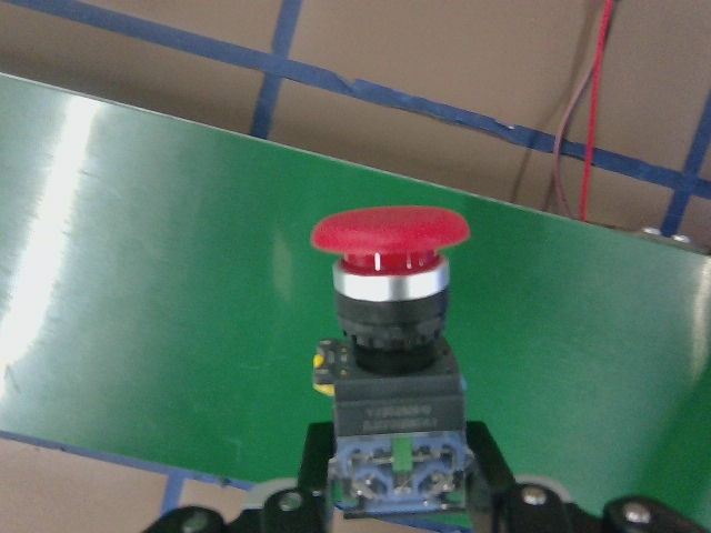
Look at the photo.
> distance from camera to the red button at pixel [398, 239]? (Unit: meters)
0.12 m.
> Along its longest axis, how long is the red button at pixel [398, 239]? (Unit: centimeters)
4 cm.
